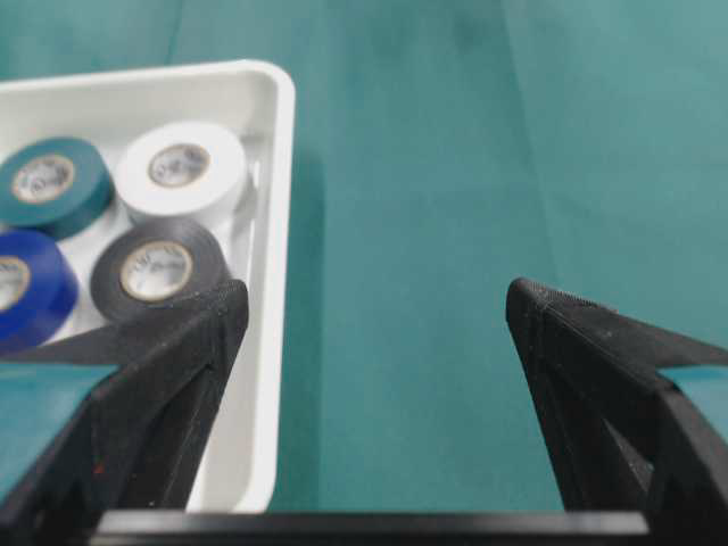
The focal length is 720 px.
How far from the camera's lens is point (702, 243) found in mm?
382

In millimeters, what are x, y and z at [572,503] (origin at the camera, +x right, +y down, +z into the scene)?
(39, 42, 129)

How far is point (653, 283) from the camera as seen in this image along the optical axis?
14.60 inches

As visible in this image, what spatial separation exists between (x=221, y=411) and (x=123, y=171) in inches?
6.39

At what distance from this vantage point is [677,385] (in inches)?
3.97

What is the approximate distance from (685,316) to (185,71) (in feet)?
1.03

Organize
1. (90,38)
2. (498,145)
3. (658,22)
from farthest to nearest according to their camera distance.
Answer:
(90,38), (658,22), (498,145)

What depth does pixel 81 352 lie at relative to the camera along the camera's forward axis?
4.35 inches

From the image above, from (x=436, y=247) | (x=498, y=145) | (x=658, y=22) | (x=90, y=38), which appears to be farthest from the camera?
(x=90, y=38)

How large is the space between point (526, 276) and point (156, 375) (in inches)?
11.62

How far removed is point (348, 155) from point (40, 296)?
19.3cm

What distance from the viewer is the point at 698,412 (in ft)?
0.30

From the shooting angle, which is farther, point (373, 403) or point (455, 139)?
point (455, 139)

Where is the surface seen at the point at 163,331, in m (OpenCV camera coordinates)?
(-0.032, 0.011, 0.122)

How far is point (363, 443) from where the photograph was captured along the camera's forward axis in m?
0.33

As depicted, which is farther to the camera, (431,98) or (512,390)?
(431,98)

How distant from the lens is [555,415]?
5.43 inches

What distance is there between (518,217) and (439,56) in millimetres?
149

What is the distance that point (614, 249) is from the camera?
0.39 m

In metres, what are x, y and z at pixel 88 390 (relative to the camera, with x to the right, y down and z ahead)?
(-0.035, 0.016, 0.096)

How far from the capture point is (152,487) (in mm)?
126

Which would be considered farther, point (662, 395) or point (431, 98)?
point (431, 98)

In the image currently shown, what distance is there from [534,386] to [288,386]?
0.22 metres
